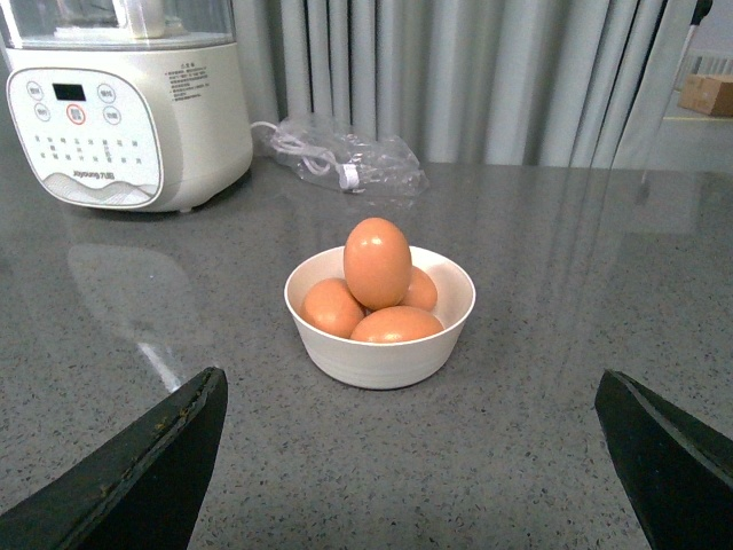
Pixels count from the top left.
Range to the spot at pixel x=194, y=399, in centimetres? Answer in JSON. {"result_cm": 8.6}
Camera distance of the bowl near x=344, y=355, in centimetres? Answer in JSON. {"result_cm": 25.1}
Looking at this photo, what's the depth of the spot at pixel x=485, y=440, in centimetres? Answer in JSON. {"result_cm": 24.0}
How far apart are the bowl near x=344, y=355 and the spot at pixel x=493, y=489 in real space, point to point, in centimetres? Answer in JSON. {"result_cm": 9.9}
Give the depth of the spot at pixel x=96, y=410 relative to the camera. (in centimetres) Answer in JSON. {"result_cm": 25.7}
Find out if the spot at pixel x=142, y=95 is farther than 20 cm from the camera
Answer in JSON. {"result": true}
